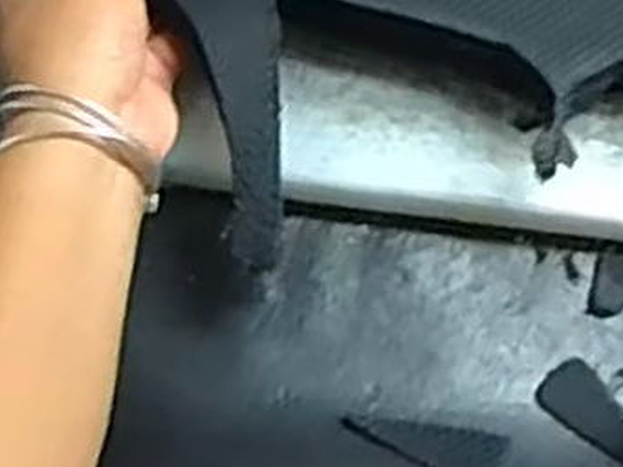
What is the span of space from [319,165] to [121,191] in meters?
0.104

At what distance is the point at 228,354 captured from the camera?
1.715 ft

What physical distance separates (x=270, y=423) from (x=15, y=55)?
0.605 feet

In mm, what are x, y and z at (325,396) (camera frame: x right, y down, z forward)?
(6, 71, 520)

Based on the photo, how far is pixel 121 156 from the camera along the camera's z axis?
449 mm

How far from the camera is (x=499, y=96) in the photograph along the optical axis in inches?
20.79

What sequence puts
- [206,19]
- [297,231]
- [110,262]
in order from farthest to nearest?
[297,231]
[206,19]
[110,262]

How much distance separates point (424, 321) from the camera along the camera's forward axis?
1.754ft

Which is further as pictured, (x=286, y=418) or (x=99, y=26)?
(x=286, y=418)

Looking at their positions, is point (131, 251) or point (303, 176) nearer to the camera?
point (131, 251)

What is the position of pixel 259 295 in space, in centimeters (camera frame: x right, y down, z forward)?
(-2.3, 2.8, 53.1)

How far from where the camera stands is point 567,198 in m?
0.518

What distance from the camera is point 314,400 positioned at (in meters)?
0.519

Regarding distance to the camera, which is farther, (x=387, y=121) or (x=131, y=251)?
(x=387, y=121)

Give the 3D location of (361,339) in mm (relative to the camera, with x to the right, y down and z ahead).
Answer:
(22, 47, 531)

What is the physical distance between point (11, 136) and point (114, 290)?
0.066 metres

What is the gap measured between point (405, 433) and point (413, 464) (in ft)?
0.048

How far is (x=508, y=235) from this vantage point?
1.784 ft

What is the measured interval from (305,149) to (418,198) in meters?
0.054

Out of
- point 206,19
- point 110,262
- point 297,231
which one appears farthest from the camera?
point 297,231

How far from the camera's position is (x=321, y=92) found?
1.742 ft

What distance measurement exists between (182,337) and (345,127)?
0.116 meters

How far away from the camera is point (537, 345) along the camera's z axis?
1.733ft
